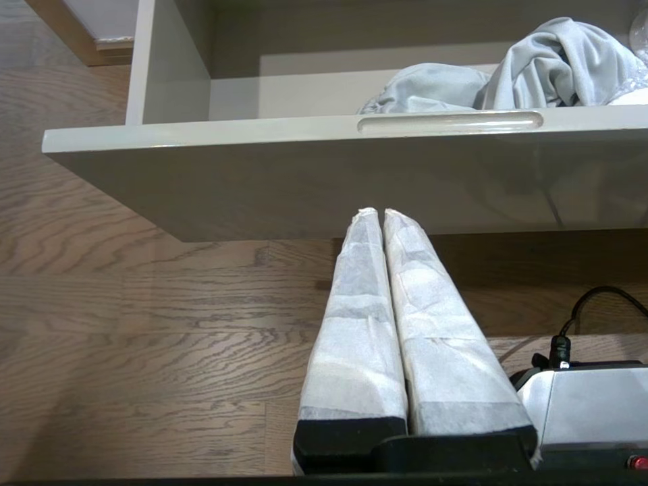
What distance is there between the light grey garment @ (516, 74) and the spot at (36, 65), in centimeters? Around 115.3 centimeters, point to point.
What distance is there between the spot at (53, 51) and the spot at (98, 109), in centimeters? Around 21.9 centimeters, point to point.
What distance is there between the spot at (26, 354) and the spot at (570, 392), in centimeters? Around 98.5 centimeters, point to point.
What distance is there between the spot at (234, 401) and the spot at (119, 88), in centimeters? Around 77.4 centimeters, point to point.
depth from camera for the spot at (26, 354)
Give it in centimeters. Roughly 90.1 centimeters.
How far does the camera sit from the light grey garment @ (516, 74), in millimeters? It's about 437 millimeters away.
